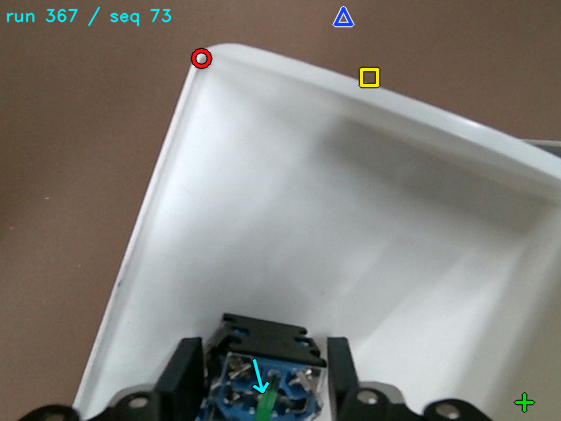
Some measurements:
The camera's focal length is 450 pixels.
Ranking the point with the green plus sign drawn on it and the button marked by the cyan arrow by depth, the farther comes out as the point with the green plus sign drawn on it.
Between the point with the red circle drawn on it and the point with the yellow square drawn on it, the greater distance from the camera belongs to the point with the yellow square drawn on it.
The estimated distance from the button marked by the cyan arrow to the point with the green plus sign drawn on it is 10.2 centimetres.
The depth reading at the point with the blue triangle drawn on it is 35.2 centimetres.
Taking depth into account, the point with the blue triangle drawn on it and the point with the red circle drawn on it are 25.2 centimetres apart.
